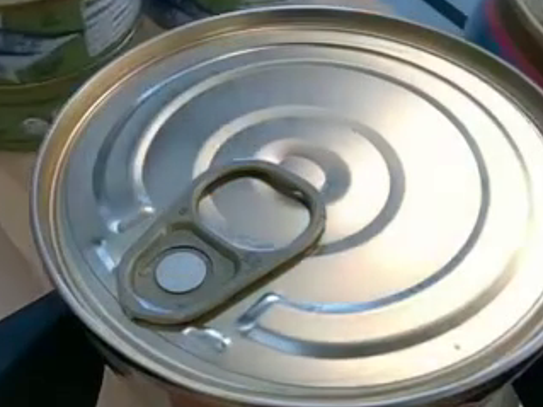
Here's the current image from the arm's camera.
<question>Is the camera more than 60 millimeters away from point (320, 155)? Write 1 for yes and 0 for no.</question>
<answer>1</answer>
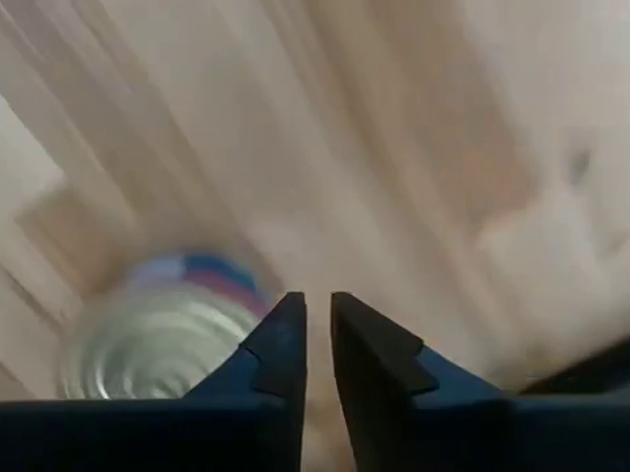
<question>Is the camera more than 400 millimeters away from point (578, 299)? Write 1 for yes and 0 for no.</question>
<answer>0</answer>
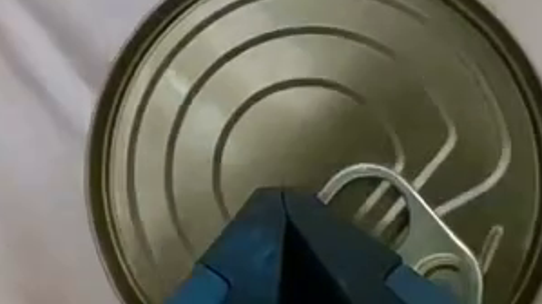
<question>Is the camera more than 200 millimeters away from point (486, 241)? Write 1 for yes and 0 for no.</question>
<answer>0</answer>
